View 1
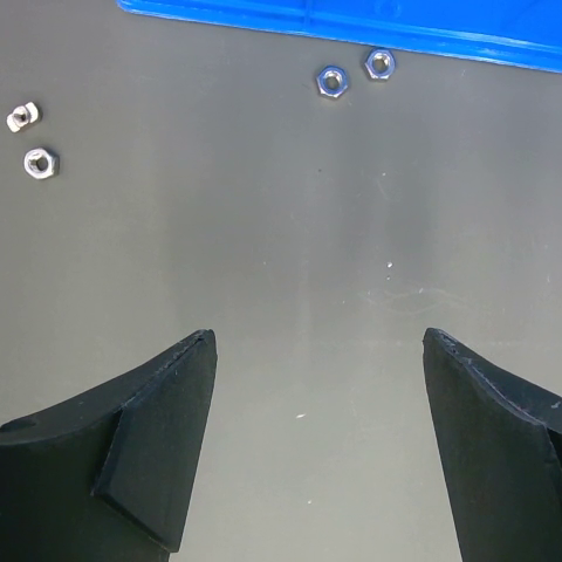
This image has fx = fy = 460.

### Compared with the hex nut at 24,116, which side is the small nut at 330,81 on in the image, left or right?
right

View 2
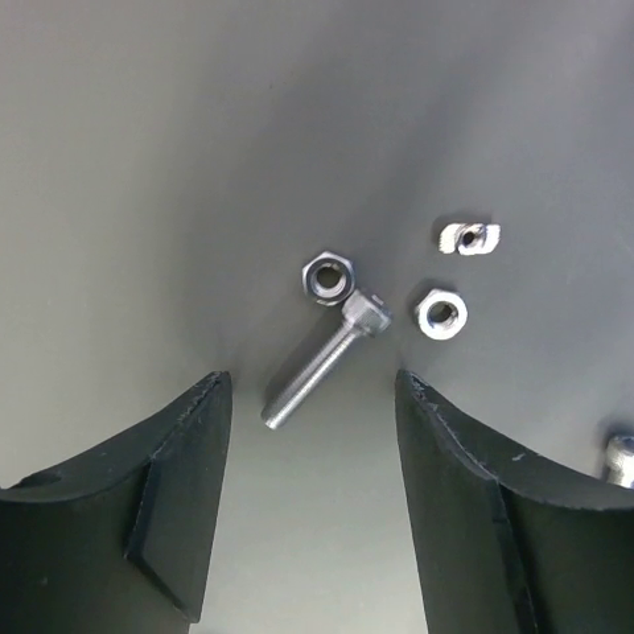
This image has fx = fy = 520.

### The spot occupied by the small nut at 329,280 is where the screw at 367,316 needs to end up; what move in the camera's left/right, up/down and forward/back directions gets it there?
1.0 centimeters to the left, 1.0 centimeters up, 0.1 centimeters forward

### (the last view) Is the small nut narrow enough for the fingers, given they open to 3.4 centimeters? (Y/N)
Y

